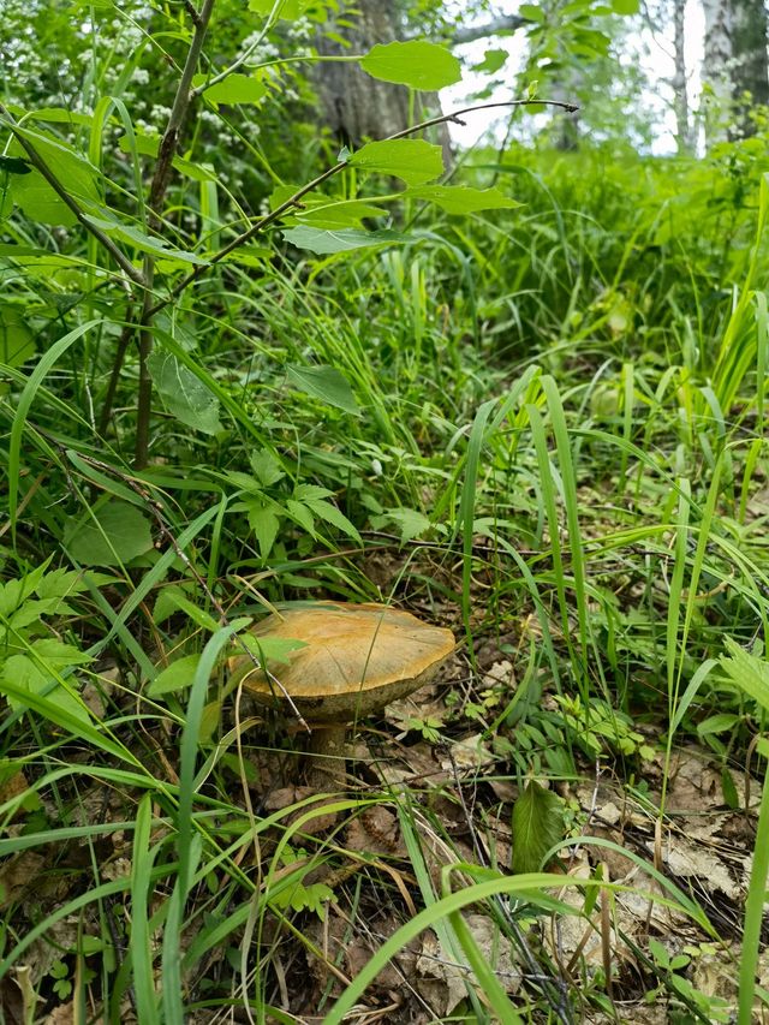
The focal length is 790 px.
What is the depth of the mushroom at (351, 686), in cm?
35.0
